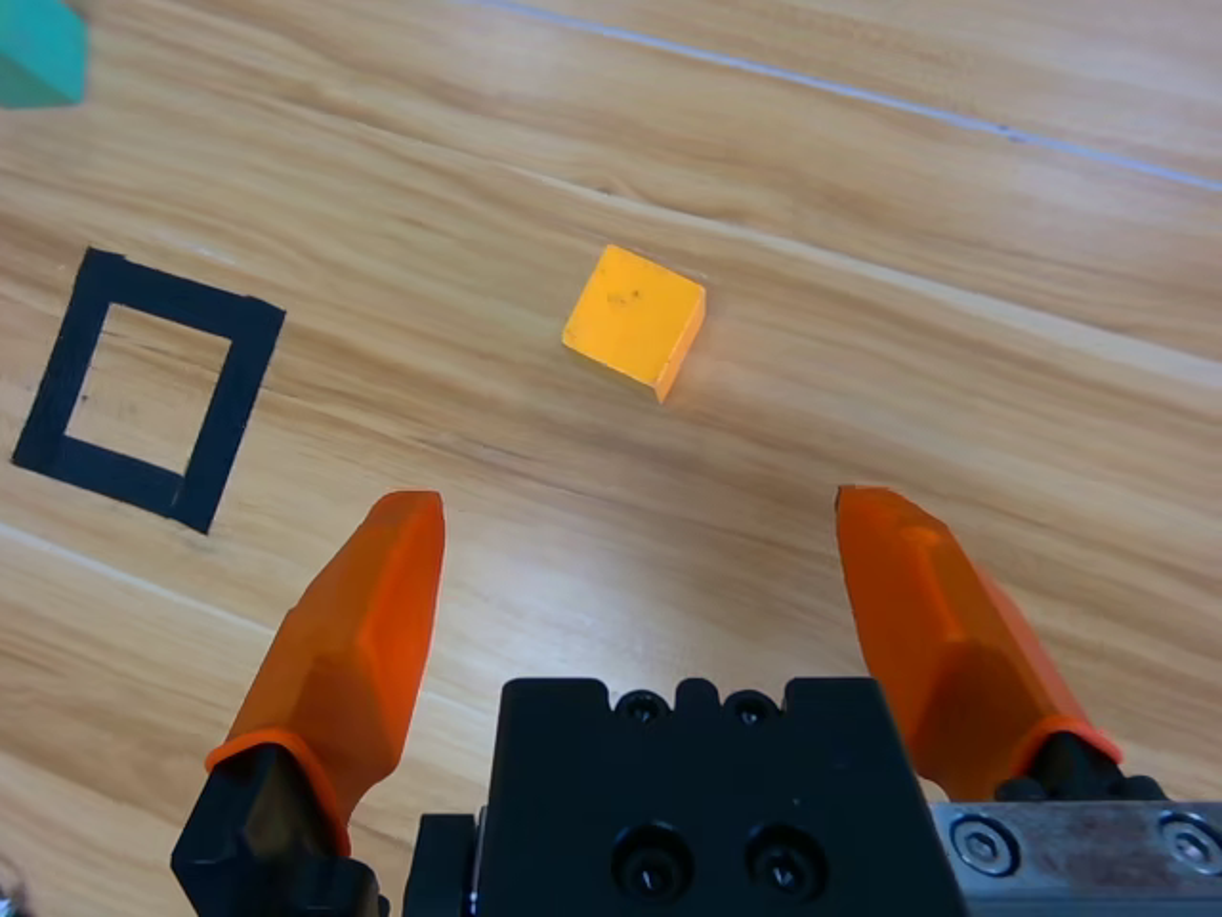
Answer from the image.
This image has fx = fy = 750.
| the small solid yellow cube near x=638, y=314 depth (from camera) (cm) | 26 |
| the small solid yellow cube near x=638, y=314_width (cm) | 4 |
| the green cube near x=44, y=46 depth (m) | 0.32 |
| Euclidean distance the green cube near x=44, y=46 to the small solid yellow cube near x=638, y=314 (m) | 0.29 |
